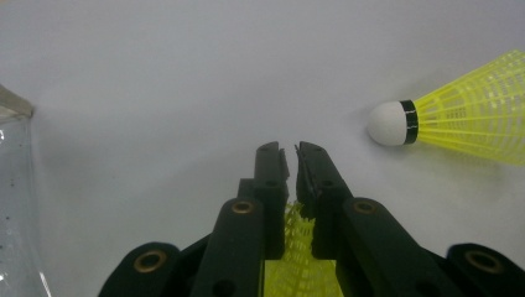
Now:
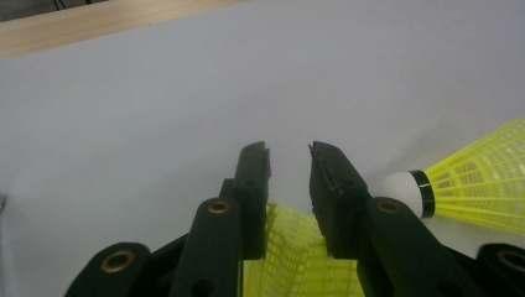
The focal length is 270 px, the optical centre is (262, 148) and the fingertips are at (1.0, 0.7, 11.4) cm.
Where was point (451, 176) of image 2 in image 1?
[435, 102]
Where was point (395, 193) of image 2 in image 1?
[381, 120]
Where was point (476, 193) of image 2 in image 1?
[457, 116]
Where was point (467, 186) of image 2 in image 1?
[450, 110]
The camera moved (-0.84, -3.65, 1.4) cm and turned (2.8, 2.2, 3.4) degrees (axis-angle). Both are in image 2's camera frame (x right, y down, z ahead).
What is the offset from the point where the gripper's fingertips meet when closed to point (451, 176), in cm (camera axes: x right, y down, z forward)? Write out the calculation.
Same point in image 1: (435, 102)
Lens distortion: small
With the camera's turn undone = (435, 102) rotated by (-2.8, -2.2, -3.4) degrees = (417, 107)
Shift in y = 107 - 176 = -69 px
Pixels from centre = 107 - 148 = -41 px
Depth = (focal length * move down - pixels from centre * move ahead) / shift = (270 * (-3.65) - (-41) * 1.4) / (-69) = (-985.5 - (-57.4)) / (-69) = -928.1 / (-69) = 13.5 cm
Right of the camera = (x - centre x) * depth / focal length = (451 - 262) * 13.5 / 270 = 9.4 cm
Down from the camera = (y - centre y) * depth / focal length = (176 - 148) * 13.5 / 270 = 1.4 cm
Offset = (right, down, depth) - fingertips = (9.4, 1.4, 13.5) - (1.0, 0.7, 11.4) = (8.4, 0.7, 2.1) cm
Would closing now pinch that exact spot? no
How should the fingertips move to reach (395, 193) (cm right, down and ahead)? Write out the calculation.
Same point in image 1: (381, 120)
Lens distortion: small
With the camera's turn undone = (381, 120) rotated by (-2.8, -2.2, -3.4) degrees = (367, 127)
Shift in y = 127 - 193 = -66 px
Pixels from centre = 127 - 148 = -21 px
Depth = (focal length * move down - pixels from centre * move ahead) / shift = (270 * (-3.65) - (-21) * 1.4) / (-66) = (-985.5 - (-29.4)) / (-66) = -956.1 / (-66) = 14.5 cm
Right of the camera = (x - centre x) * depth / focal length = (395 - 262) * 14.5 / 270 = 7.1 cm
Down from the camera = (y - centre y) * depth / focal length = (193 - 148) * 14.5 / 270 = 2.4 cm
Offset = (right, down, depth) - fingertips = (7.1, 2.4, 14.5) - (1.0, 0.7, 11.4) = (6.1, 1.7, 3.1) cm
Would closing now pinch that exact spot? no
